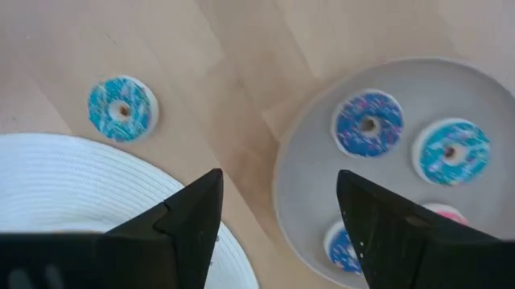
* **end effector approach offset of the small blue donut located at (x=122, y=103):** 8.9 cm
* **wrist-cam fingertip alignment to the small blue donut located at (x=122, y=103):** 10.7 cm left / 1.8 cm up
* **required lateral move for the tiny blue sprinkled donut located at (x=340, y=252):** right
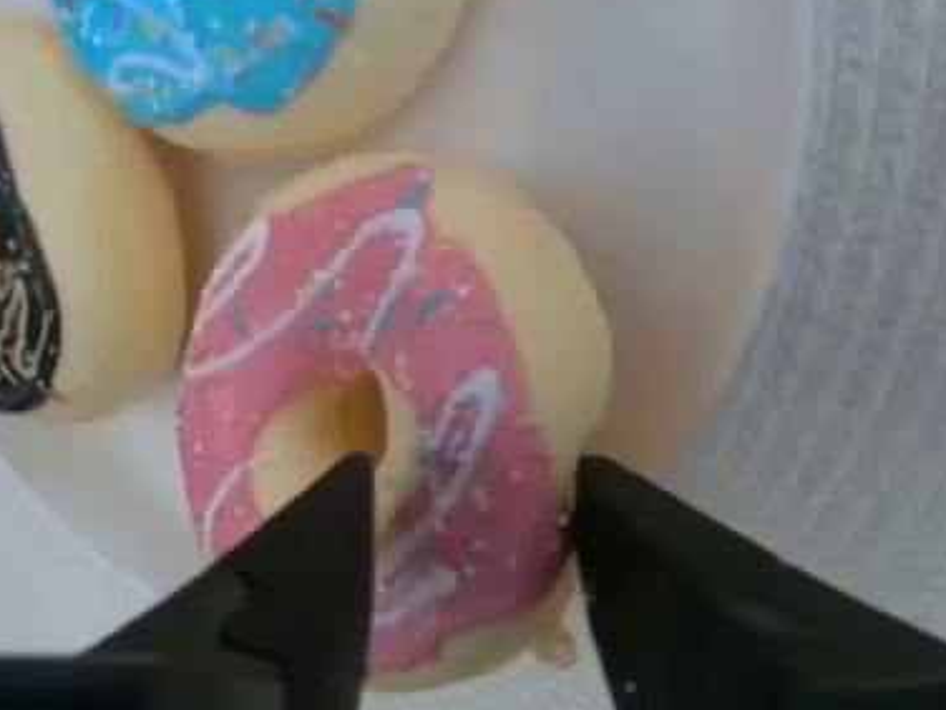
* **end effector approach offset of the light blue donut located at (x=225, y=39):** 2.9 cm
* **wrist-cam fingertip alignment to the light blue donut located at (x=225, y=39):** 3.4 cm left / 6.1 cm up
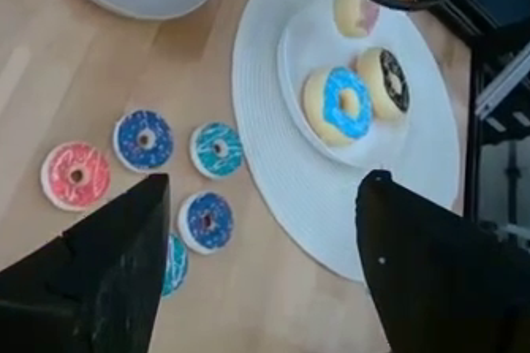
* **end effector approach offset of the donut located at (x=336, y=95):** 38.8 cm
